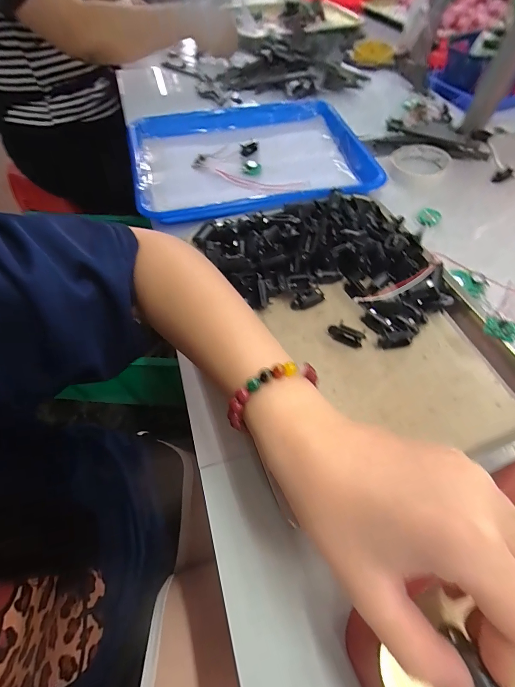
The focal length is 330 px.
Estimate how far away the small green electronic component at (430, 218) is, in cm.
42.8
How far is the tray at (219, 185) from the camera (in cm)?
47.4
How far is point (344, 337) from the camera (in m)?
0.315
